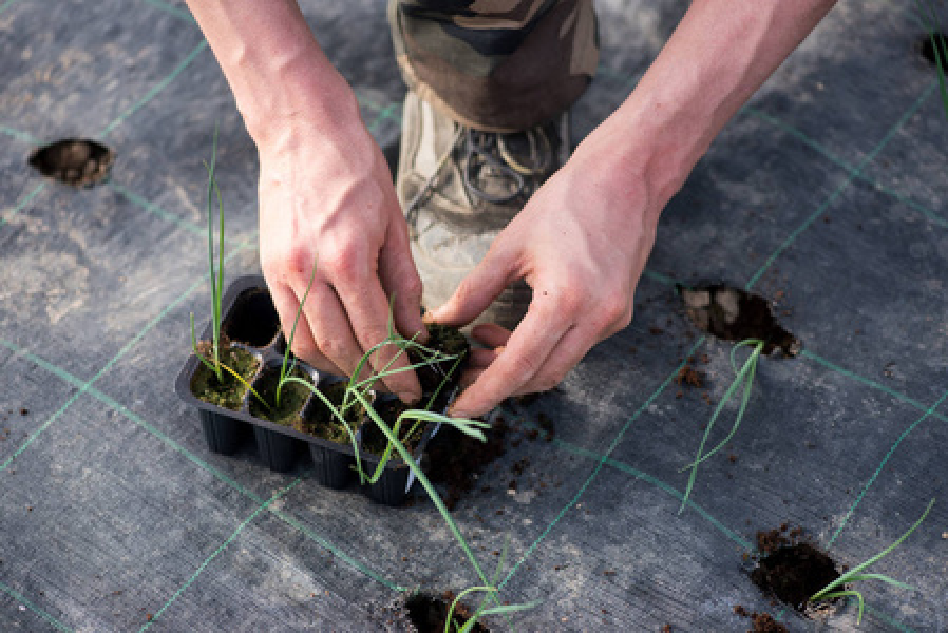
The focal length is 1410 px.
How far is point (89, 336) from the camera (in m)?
0.991
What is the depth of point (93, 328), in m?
0.996
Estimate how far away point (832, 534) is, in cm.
90.6
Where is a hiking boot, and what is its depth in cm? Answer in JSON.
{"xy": [469, 197], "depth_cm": 103.9}
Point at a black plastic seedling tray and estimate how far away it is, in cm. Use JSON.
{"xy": [271, 435], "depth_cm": 89.8}
